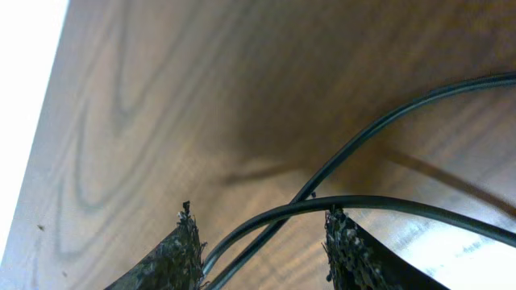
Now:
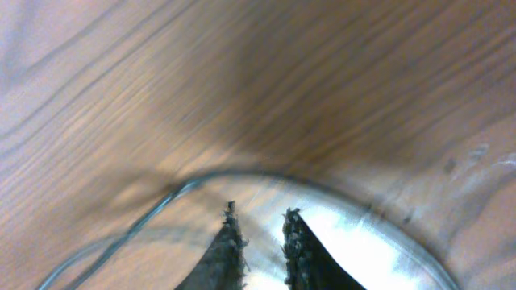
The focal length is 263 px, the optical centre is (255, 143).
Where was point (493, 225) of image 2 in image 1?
out of view
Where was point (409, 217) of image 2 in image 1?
out of view
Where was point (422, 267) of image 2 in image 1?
out of view
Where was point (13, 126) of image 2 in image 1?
[135, 153]
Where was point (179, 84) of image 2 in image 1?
[288, 51]
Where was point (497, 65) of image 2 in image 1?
out of view
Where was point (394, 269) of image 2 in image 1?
out of view
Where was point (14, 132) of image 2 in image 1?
[137, 159]
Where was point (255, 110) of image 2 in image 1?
[394, 43]
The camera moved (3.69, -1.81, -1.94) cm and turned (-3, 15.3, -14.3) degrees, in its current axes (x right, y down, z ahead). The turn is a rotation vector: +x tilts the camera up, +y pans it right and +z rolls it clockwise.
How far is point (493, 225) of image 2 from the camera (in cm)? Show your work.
Match in image 1: out of view, so can't triangulate
Estimated depth ≈ 11.2 cm
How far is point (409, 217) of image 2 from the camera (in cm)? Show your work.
Match in image 1: out of view, so can't triangulate
Estimated depth ≈ 12.1 cm
